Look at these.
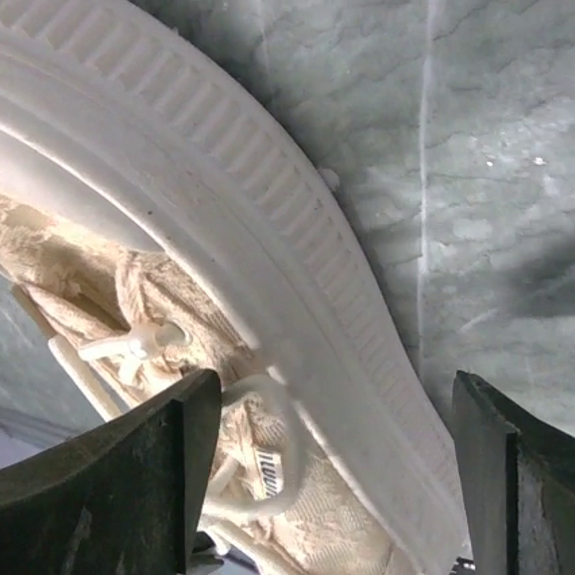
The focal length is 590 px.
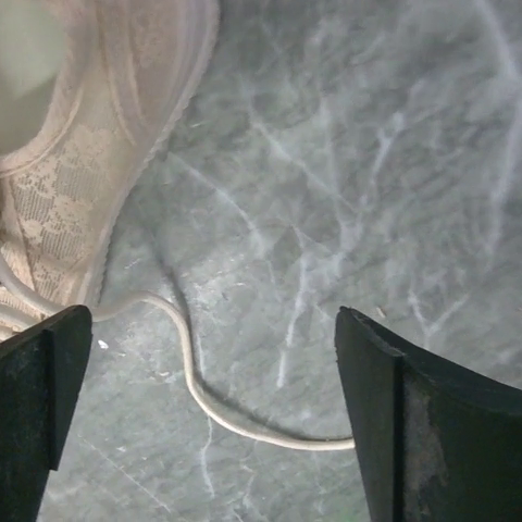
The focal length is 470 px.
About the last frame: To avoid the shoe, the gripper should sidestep right.
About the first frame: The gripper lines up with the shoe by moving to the left.
